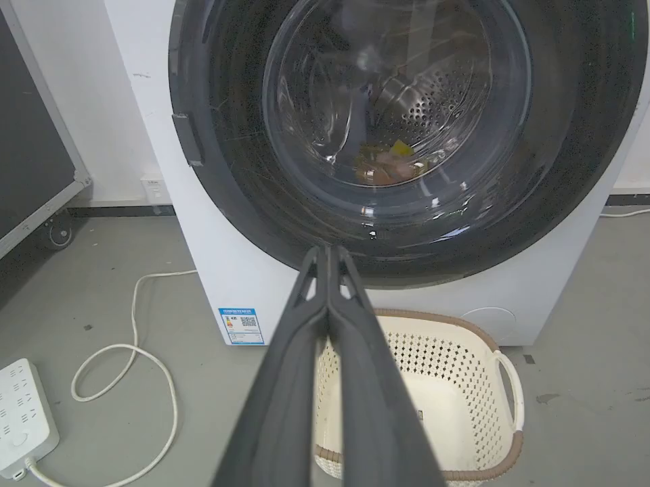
<question>Which is the more distant of the surface at (537, 338) and the surface at (99, 159)? Use a full sentence.</question>
<answer>Between the surface at (99, 159) and the surface at (537, 338), the one that lies farther from the camera is the surface at (99, 159).</answer>
<question>Need to know the nearer one: the surface at (615, 365) or the surface at (330, 38). Use a full sentence.</question>
<answer>In the comparison between the surface at (615, 365) and the surface at (330, 38), the closer to the camera is the surface at (330, 38).</answer>
<question>distance camera the surface at (113, 345)
Use a full sentence.</question>
<answer>As far as I can tell, the surface at (113, 345) is 742 millimeters from the camera.</answer>
<question>What's the depth to the surface at (615, 341)? Use a full sentence.</question>
<answer>The scene depth at the surface at (615, 341) is 648 millimeters.</answer>
<question>How far from the camera would you say the surface at (15, 367) is? Use a full sentence.</question>
<answer>The surface at (15, 367) lies at roughly 681 millimeters from the camera.</answer>
<question>The surface at (113, 345) from the surface at (537, 338), distance? Use a full sentence.</question>
<answer>Going straight from the surface at (113, 345) to the surface at (537, 338) covers 927 millimeters.</answer>
<question>Work out how far the surface at (99, 159) is from the surface at (15, 367). Use a full sentence.</question>
<answer>Going straight from the surface at (99, 159) to the surface at (15, 367) covers 664 millimeters.</answer>
